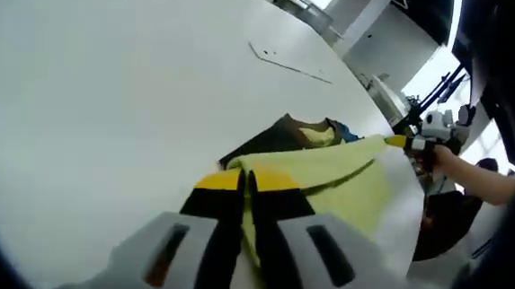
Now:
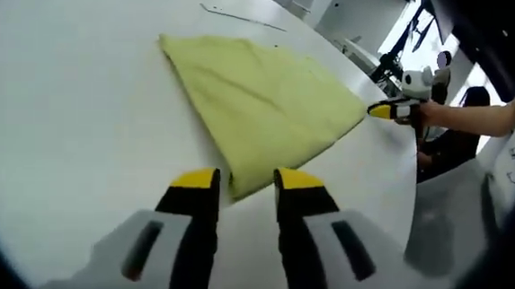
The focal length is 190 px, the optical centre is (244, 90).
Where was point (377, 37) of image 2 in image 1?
[403, 76]
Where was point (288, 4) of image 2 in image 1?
[324, 29]
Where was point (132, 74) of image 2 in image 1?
[166, 196]
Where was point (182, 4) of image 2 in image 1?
[226, 44]
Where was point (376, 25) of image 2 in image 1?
[404, 64]
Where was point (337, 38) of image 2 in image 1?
[364, 71]
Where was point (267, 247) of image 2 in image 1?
out of view
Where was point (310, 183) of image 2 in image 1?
on the gripper
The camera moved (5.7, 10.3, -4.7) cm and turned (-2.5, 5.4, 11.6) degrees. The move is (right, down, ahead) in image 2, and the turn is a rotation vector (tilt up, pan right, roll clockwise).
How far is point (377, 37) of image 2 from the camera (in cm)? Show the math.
Match in image 1: (403, 76)
Lens distortion: too large to triangulate
Depth: about 394.4 cm
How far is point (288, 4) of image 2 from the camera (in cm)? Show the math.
Match in image 1: (324, 29)
Lens distortion: too large to triangulate
Depth: about 263.8 cm
